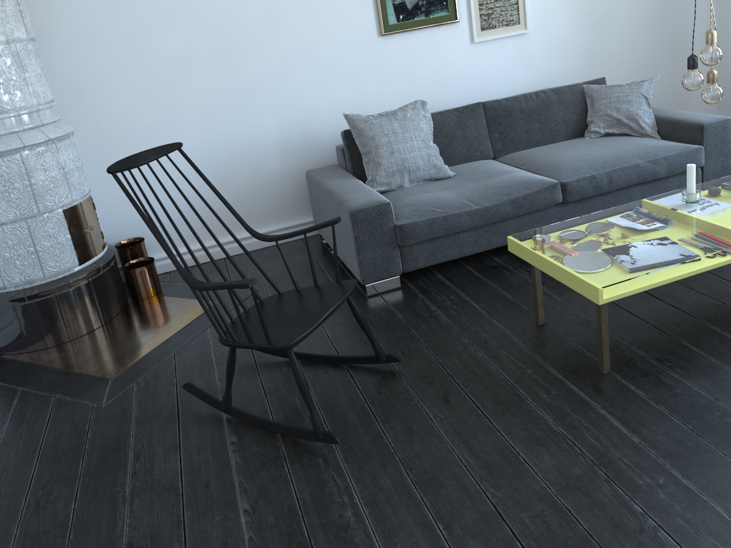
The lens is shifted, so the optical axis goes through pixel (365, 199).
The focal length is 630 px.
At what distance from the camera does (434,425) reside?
2186 millimetres

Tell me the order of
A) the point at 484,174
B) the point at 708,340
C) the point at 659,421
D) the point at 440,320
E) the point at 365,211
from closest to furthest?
the point at 659,421, the point at 708,340, the point at 440,320, the point at 365,211, the point at 484,174

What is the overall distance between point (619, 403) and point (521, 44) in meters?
2.89

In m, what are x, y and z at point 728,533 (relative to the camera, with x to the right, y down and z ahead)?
(0.93, 0.86, 1.61)

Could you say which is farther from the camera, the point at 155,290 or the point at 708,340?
the point at 155,290

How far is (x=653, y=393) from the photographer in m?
2.17

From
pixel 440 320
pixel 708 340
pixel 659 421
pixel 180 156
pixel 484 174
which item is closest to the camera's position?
pixel 659 421

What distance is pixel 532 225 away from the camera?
3.41 m

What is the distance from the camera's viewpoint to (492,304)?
116 inches

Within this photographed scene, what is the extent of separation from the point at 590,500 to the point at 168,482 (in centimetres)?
134

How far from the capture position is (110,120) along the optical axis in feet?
12.2

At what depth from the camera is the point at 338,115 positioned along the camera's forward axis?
4.13m

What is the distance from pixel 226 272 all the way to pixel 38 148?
129 centimetres

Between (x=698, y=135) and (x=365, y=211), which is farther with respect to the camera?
(x=698, y=135)

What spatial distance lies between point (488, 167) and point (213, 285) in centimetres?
212

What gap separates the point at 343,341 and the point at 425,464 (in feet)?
2.94

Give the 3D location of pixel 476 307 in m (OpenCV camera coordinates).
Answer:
(0.52, 0.51, 2.95)

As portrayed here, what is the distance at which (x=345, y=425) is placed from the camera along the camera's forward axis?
2259 mm

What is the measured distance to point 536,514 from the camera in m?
1.76

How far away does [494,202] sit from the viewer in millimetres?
3300

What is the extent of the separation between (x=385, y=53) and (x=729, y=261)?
98.3 inches

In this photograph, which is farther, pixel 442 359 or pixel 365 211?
pixel 365 211

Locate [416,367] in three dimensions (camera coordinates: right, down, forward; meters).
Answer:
(0.21, 0.68, 2.54)
